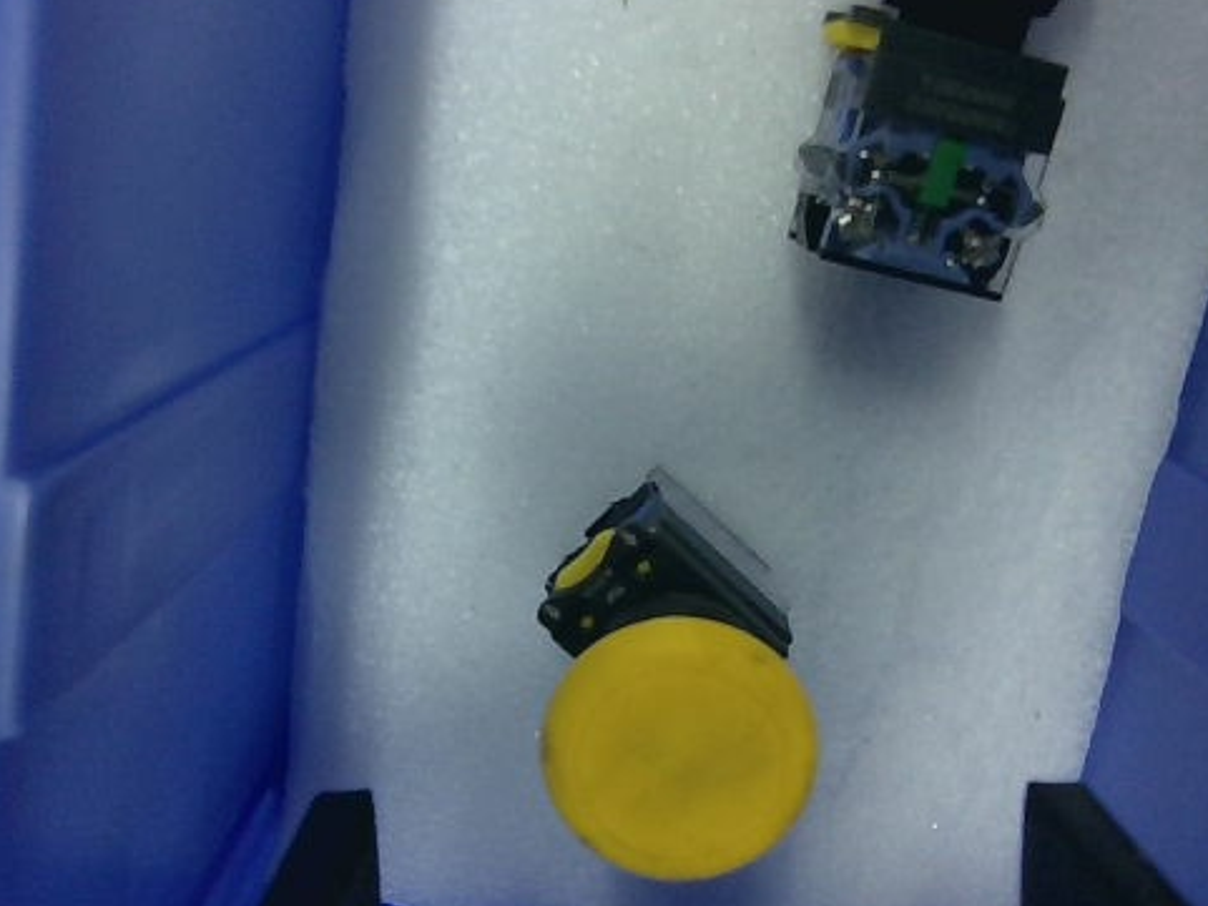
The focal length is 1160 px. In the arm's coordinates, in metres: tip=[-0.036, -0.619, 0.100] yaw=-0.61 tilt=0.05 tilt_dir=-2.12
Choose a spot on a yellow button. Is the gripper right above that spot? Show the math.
Yellow button: at (681, 731)
Going straight down, the gripper lands at: (691, 823)
Gap right in the image: about -0.001 m
Gap up in the image: about 0.014 m
Image right, in the arm's axes = (cos(yaw), sin(yaw)) = (cos(-0.61), sin(-0.61)) = (0.820, -0.573)
Image up, in the arm's axes = (-sin(yaw), cos(yaw)) = (0.573, 0.820)
Move = gap right * image right + gap up * image up = -0.001 * (0.820, -0.573) + 0.014 * (0.573, 0.820) = (0.007, 0.012) m
Goal = tip + move = (-0.036, -0.619) + (0.007, 0.012) = (-0.029, -0.607) m
Length of the move = sqrt(0.007^2 + 0.012^2) = 0.014 m
Lined up (within 0.02 m)? 0.014 < 0.02, so yes
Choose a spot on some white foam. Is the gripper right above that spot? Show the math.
White foam: at (576, 304)
Going straight down, the gripper lands at: (691, 823)
Gap right in the image: about -0.016 m
Gap up in the image: about 0.067 m
Image right, in the arm's axes = (cos(yaw), sin(yaw)) = (cos(-0.61), sin(-0.61)) = (0.820, -0.573)
Image up, in the arm's axes = (-sin(yaw), cos(yaw)) = (0.573, 0.820)
Move = gap right * image right + gap up * image up = -0.016 * (0.820, -0.573) + 0.067 * (0.573, 0.820) = (0.025, 0.064) m
Goal = tip + move = (-0.036, -0.619) + (0.025, 0.064) = (-0.011, -0.555) m
Length of the move = sqrt(0.025^2 + 0.064^2) = 0.069 m
Lined up (within 0.02 m)? 0.069 >= 0.02, so no
